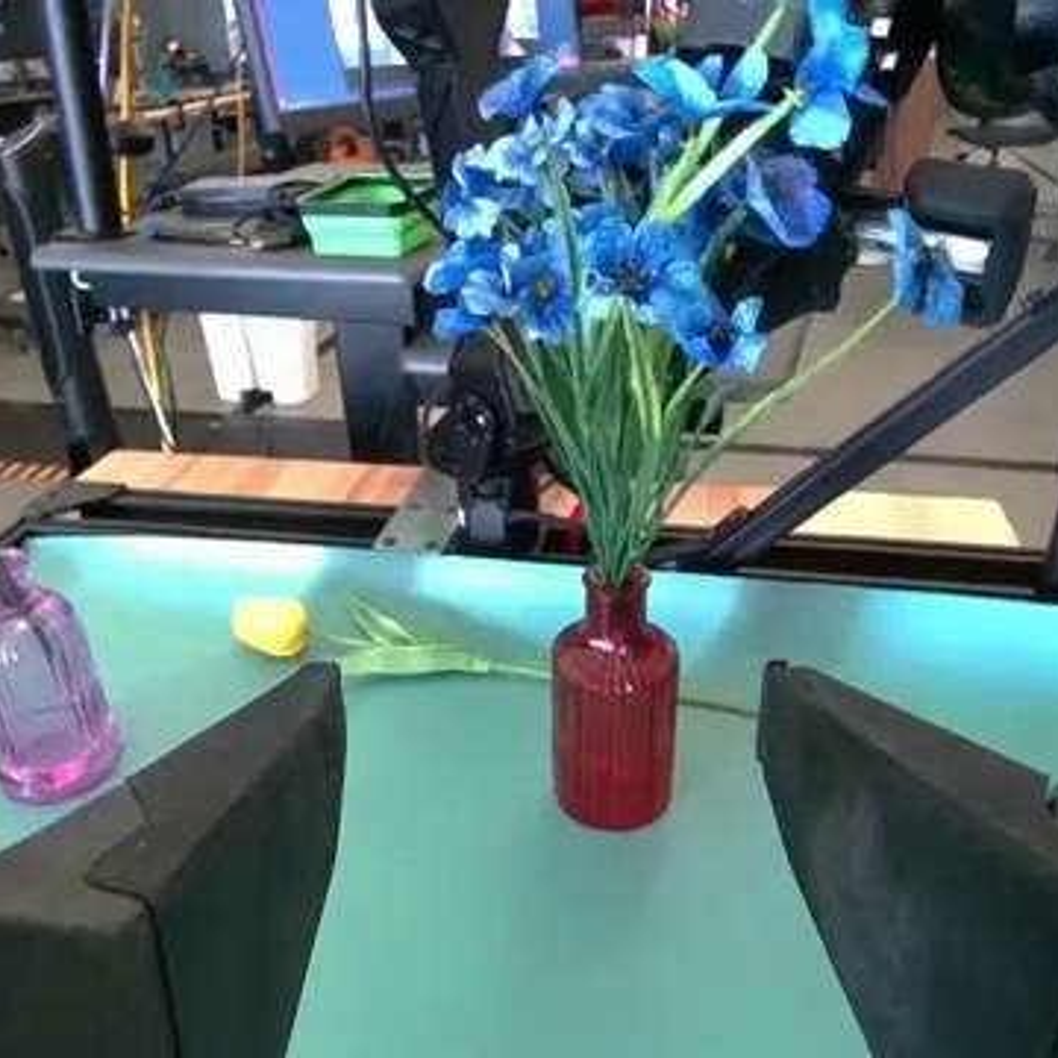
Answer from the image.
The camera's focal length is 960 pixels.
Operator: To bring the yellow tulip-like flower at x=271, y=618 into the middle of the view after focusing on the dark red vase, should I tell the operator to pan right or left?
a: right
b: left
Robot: b
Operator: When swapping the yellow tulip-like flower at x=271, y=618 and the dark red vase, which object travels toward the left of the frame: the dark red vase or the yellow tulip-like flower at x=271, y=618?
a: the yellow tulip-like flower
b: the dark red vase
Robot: b
